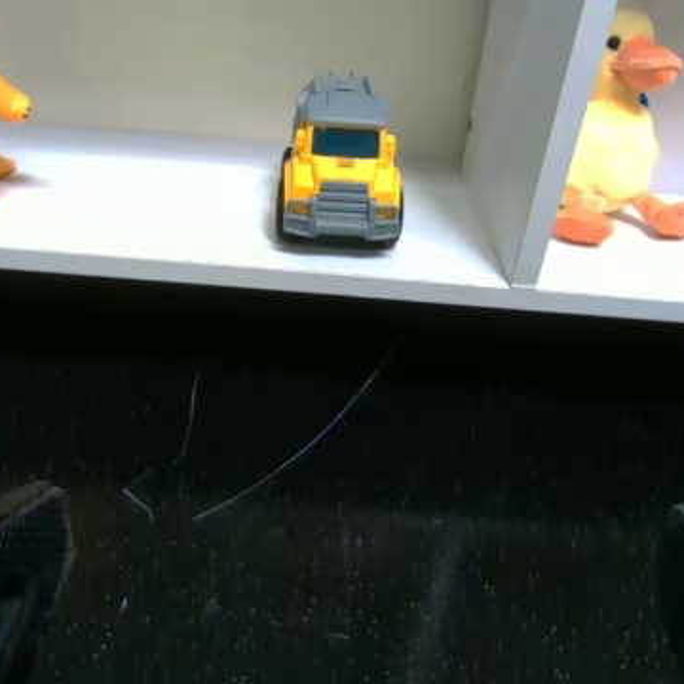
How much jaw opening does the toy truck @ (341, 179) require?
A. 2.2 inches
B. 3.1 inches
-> A
